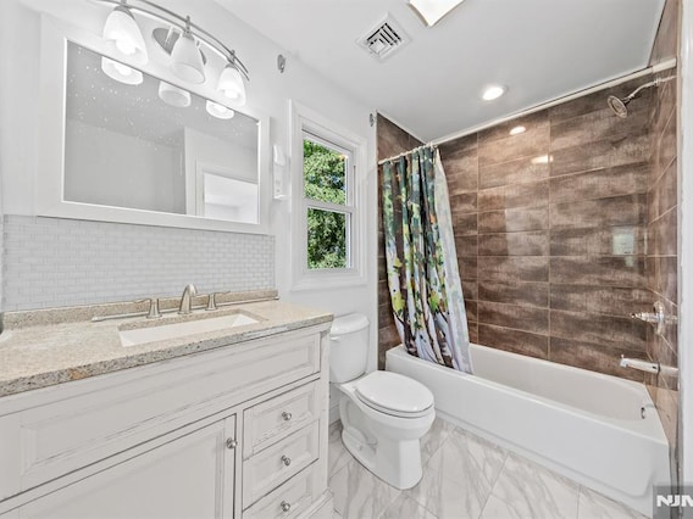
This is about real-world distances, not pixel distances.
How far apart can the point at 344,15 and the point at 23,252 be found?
166 cm

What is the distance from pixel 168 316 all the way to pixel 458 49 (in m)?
2.02

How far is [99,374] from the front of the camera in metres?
0.56

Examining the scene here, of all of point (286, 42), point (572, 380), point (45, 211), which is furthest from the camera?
point (572, 380)

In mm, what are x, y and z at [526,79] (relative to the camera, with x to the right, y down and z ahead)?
(1179, -1185, 1770)

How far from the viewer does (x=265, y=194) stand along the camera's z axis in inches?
56.1

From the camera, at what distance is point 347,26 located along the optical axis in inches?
54.5

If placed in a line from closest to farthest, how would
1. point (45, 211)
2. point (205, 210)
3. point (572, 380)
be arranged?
point (45, 211), point (205, 210), point (572, 380)

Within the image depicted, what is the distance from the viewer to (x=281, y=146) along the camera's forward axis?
1.50 m

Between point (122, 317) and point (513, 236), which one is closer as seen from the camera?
point (122, 317)

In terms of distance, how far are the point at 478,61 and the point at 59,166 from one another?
2114 millimetres

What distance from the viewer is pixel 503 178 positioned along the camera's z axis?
7.30 ft

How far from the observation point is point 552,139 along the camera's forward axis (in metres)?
2.01

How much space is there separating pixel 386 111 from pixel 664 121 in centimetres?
155

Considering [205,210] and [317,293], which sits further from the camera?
[317,293]

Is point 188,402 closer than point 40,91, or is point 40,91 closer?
point 188,402

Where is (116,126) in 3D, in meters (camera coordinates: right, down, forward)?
(-0.91, -0.52, 1.01)

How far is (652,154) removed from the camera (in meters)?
1.61

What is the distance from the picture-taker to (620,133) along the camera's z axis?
176 centimetres

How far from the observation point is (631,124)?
5.66 ft

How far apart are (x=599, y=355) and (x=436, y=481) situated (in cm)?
143

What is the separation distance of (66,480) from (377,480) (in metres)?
1.29

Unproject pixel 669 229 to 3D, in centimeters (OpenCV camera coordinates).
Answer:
(142, -13, 120)
